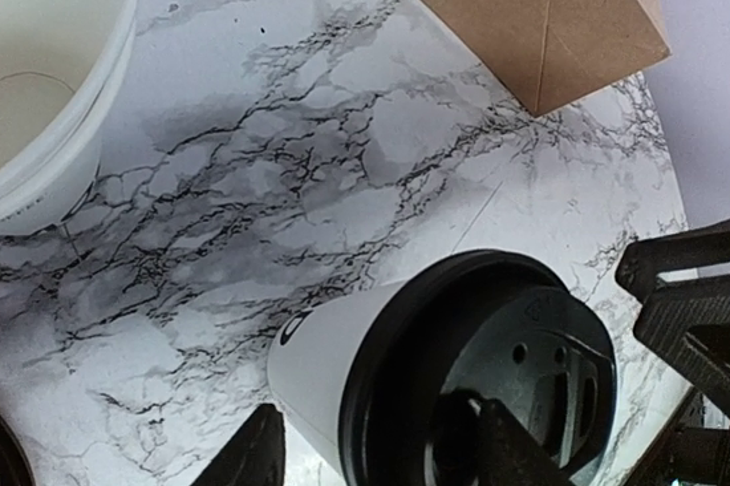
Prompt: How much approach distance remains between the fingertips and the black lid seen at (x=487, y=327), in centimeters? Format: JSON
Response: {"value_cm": 1.0}

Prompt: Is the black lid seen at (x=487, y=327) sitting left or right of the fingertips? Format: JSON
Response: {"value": "right"}

